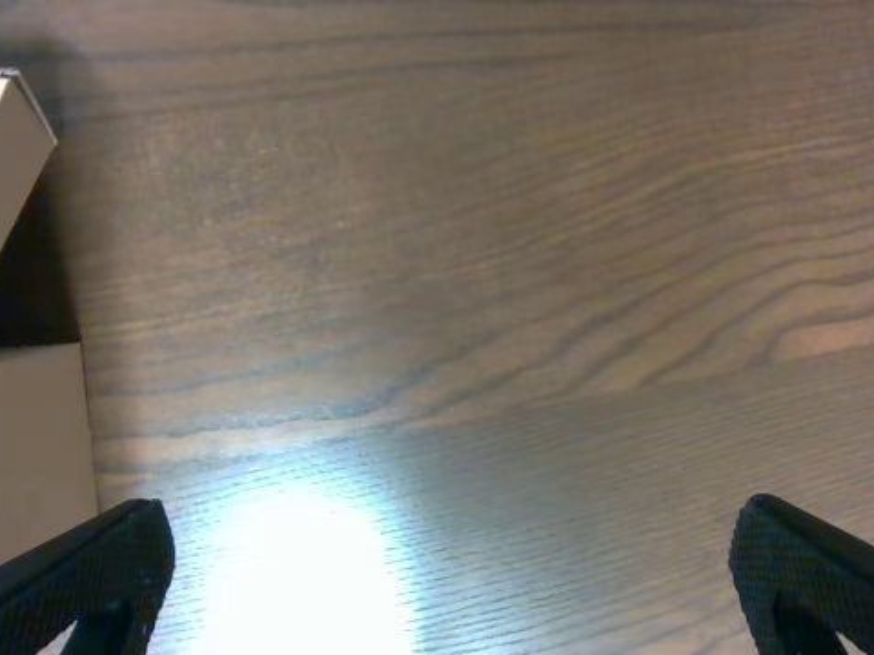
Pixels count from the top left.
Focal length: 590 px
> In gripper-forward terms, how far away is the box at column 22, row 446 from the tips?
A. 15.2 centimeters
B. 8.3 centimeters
A
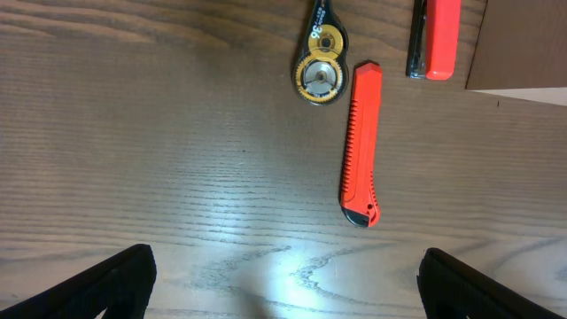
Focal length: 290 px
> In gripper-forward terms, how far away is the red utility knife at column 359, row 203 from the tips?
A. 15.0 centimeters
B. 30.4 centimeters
A
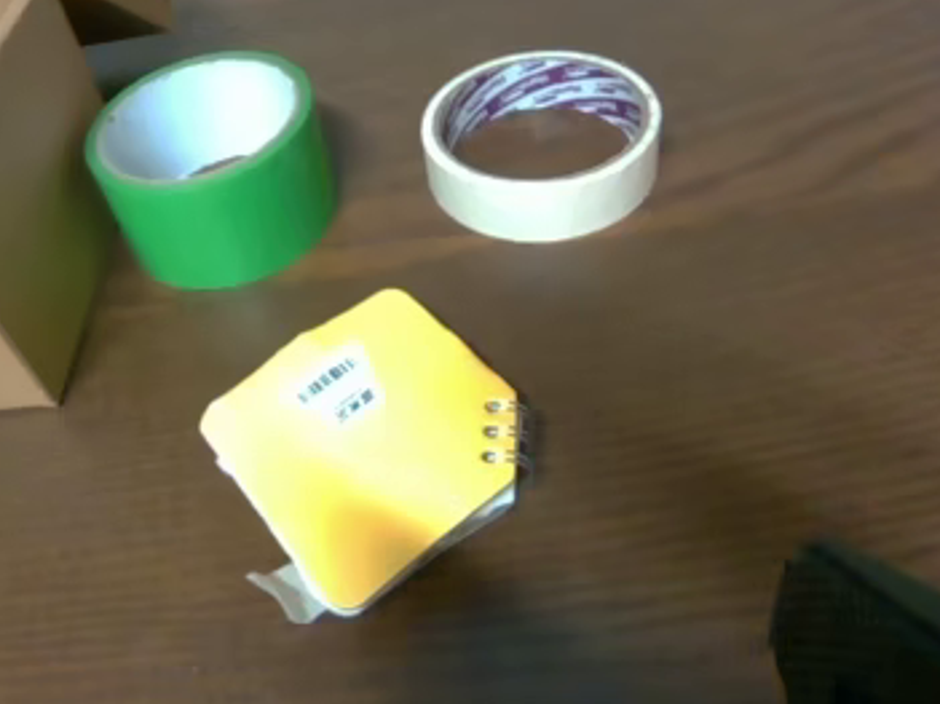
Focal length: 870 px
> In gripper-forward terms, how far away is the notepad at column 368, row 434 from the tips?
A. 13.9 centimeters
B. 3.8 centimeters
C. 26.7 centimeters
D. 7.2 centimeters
A
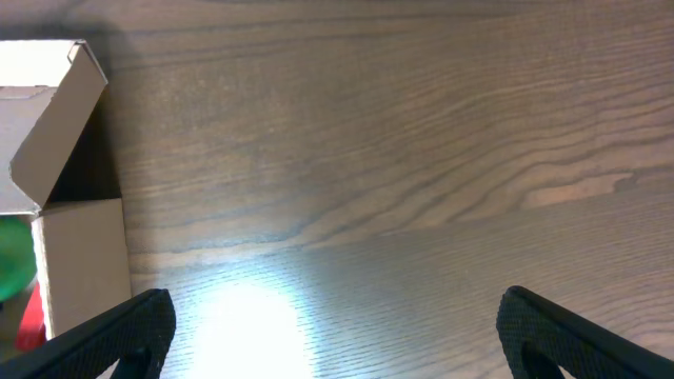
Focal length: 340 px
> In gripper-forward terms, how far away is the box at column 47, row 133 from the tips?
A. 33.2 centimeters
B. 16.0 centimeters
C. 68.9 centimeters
B
